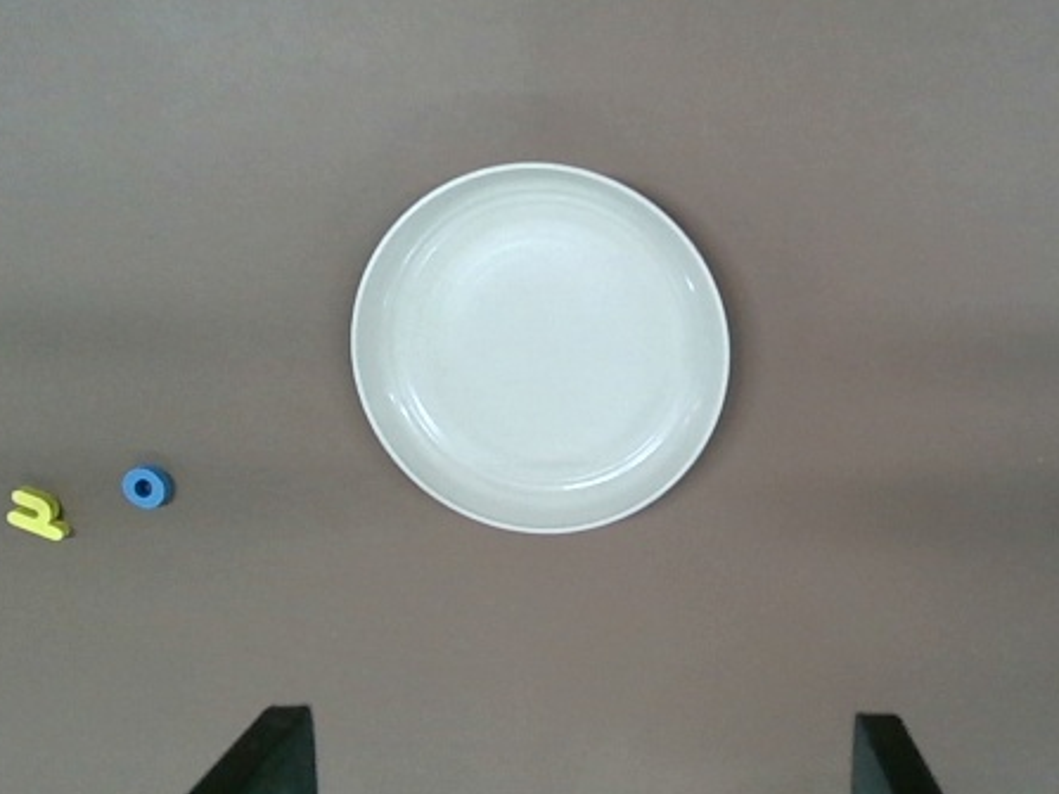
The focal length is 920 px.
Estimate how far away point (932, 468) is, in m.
0.516
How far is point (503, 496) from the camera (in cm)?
51.9
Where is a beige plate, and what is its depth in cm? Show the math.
Location: (541, 347)
Opposite edges: (351, 348), (730, 348)
Size in the image = 730 - 351 = 379 px
True size: about 20.0 cm
Distance from the camera = focal length * true size / size in the image = 920 * 20.0 / 379 = 48.5 cm
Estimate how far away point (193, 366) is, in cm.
51.9
